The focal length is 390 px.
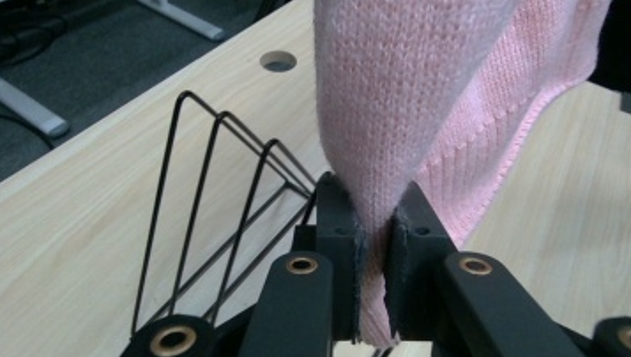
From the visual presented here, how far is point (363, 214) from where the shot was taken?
9.3cm

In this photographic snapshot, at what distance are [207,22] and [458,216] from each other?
79.05 inches

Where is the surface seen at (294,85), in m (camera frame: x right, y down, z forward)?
(-0.027, -0.120, 0.500)

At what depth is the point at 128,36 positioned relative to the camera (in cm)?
180.2

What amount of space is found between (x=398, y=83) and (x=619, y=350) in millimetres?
54

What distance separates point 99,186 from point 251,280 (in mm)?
185

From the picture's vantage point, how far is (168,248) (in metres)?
0.347

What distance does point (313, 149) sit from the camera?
17.05 inches

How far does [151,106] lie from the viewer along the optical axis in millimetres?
460

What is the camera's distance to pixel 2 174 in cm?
129.4

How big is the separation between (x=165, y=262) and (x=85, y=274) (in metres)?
0.064

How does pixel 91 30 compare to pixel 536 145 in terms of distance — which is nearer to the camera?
pixel 536 145

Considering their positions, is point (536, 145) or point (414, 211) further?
point (536, 145)

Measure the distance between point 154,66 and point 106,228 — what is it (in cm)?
150.6

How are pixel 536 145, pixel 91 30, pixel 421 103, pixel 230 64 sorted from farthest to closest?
pixel 91 30 → pixel 230 64 → pixel 536 145 → pixel 421 103

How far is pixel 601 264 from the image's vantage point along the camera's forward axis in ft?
1.179

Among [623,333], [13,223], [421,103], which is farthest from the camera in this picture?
[13,223]

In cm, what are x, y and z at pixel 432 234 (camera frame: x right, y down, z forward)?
(2.4, 1.1, 7.6)

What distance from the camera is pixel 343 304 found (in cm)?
8.2

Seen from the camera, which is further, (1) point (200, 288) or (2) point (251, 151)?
(2) point (251, 151)

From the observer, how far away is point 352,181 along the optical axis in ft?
0.294

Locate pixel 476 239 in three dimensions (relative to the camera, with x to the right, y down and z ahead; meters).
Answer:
(0.158, 0.060, 0.369)

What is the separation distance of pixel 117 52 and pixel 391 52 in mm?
1951
